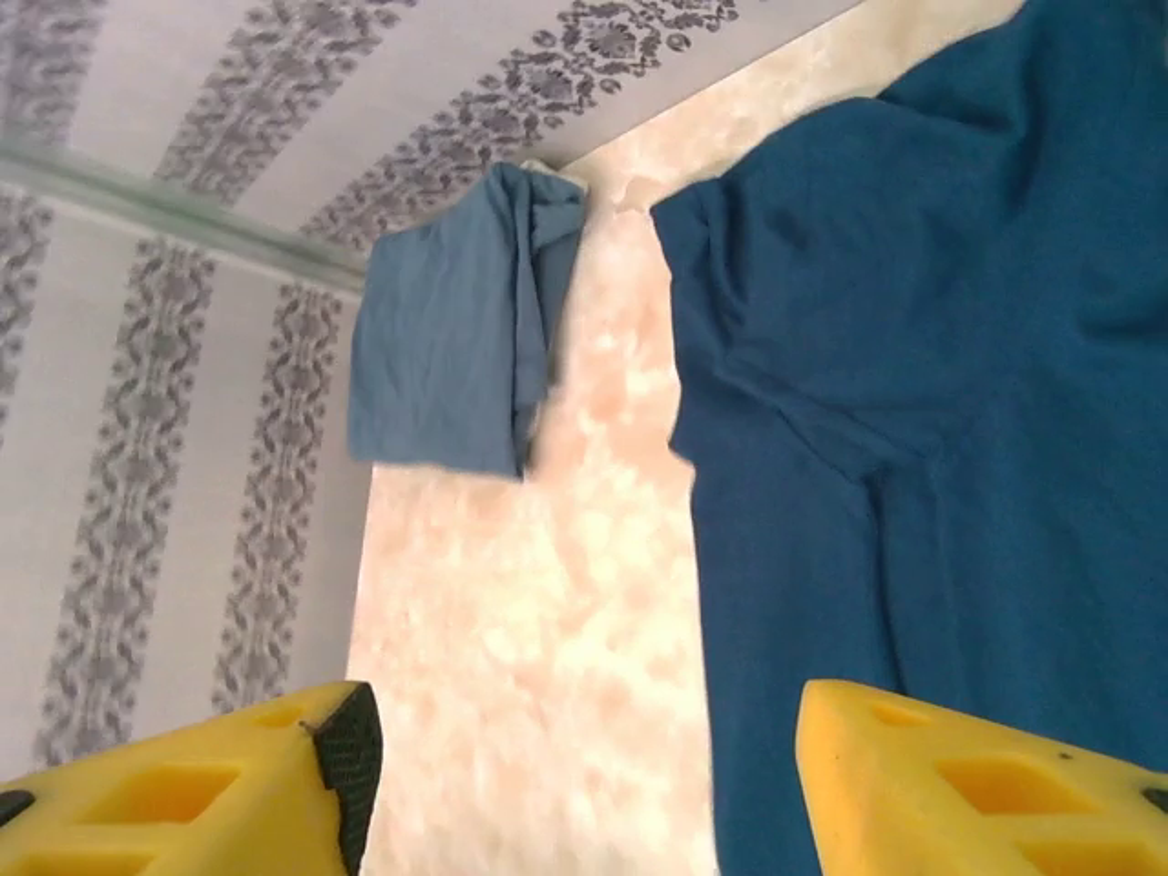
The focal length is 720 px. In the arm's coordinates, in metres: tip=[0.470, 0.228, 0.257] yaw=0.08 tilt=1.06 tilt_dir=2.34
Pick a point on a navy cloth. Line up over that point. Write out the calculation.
Navy cloth: at (922, 281)
Going straight down, the gripper lands at: (1111, 673)
Offset right in the image ≈ -0.039 m
Offset up in the image ≈ 0.164 m
Image right, in the arm's axes = (cos(yaw), sin(yaw)) = (cos(0.08), sin(0.08)) = (0.997, 0.080)
Image up, in the arm's axes = (-sin(yaw), cos(yaw)) = (-0.080, 0.997)
Move = offset right × image right + offset up × image up = -0.039 × (0.997, 0.080) + 0.164 × (-0.080, 0.997) = (-0.052, 0.160) m
New position = tip + move = (0.470, 0.228) + (-0.052, 0.160) = (0.418, 0.388) m
Distance to move = √((-0.052)² + 0.160²) = 0.168 m
Lined up before the move (within 0.02 m)? 0.168 ≥ 0.02, so no
